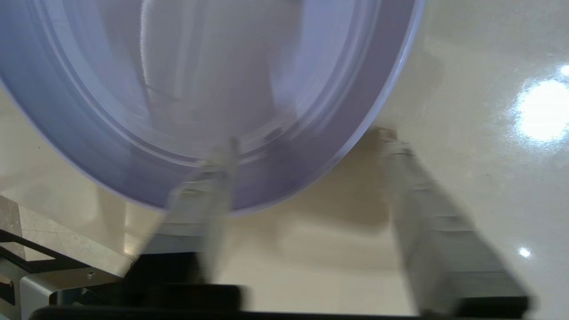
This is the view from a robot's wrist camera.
The point at [94, 223] and the point at [39, 114] differ in depth, and the closer of them is the point at [39, 114].
The point at [147, 113] appears at a camera distance of 15.0 centimeters.
The camera is separated from the point at [161, 143] by 15.0 centimeters.
Comparing how far the point at [36, 170] and the point at [61, 117] are from the camera, the farther is the point at [36, 170].
